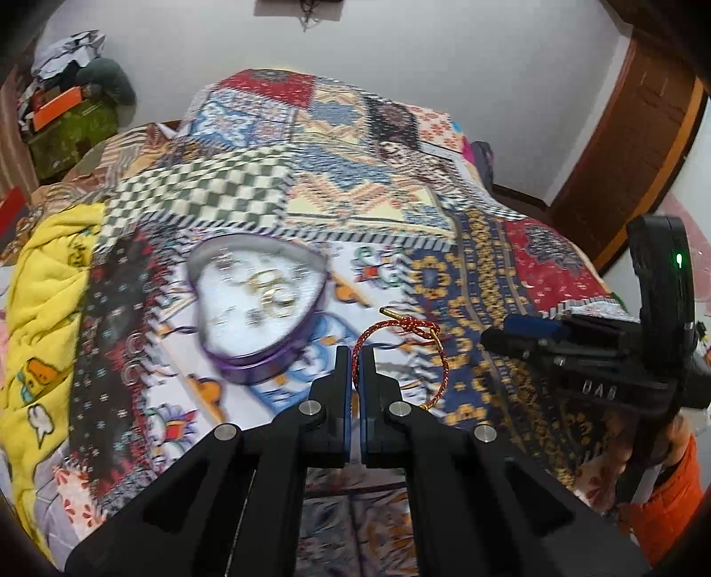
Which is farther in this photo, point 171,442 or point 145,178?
point 145,178

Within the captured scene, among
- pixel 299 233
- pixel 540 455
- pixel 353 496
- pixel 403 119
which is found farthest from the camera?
pixel 403 119

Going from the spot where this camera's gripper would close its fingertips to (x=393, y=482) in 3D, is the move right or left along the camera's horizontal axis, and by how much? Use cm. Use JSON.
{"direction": "right", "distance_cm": 2.0}

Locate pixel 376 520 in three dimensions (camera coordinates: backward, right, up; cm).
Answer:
(-10.7, 1.1, -12.7)

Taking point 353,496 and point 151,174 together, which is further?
point 151,174

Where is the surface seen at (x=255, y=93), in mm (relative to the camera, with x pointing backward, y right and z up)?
(-482, -232, 442)

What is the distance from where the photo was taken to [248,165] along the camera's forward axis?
245 millimetres

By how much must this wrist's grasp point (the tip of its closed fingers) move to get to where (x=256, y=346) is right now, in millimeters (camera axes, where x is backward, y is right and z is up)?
(-9, -54, 2)

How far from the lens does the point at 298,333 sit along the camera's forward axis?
0.152 m

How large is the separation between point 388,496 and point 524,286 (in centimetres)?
26.2

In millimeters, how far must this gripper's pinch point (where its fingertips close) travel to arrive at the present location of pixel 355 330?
64

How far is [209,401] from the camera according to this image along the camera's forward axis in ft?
0.443

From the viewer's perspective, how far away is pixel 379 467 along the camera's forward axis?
68mm

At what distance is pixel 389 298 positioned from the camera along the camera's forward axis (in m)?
0.221

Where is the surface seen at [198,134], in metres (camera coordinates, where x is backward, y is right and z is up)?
(-0.376, -0.285, 0.274)

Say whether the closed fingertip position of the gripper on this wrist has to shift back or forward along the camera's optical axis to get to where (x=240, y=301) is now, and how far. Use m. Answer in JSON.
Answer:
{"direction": "forward", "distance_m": 0.031}

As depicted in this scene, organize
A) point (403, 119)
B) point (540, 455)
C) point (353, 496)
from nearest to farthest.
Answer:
point (353, 496) < point (540, 455) < point (403, 119)

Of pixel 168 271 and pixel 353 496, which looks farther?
pixel 168 271

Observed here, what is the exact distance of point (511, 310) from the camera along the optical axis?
254 mm

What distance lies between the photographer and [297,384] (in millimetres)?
155

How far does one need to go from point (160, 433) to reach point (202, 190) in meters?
0.207

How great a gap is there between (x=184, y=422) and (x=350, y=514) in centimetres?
11.0

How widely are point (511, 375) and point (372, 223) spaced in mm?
189

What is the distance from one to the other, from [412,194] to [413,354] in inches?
7.48

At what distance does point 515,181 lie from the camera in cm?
170.8

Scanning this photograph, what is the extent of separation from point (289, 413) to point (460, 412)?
0.141 metres

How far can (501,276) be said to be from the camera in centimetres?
27.5
